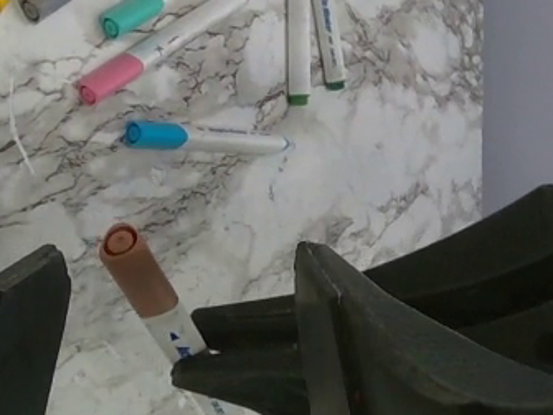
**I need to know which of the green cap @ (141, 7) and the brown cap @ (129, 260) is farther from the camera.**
green cap

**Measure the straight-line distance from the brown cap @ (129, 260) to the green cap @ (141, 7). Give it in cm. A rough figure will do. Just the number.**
16

